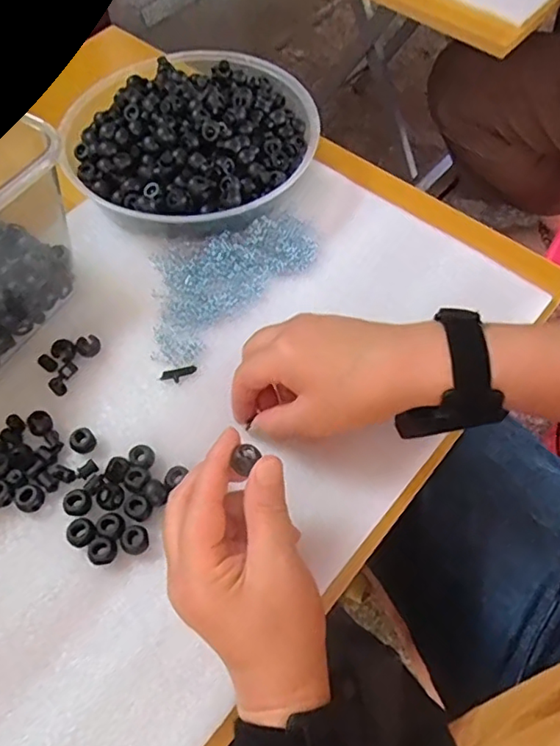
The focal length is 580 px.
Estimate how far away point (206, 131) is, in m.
0.50
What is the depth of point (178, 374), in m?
0.44
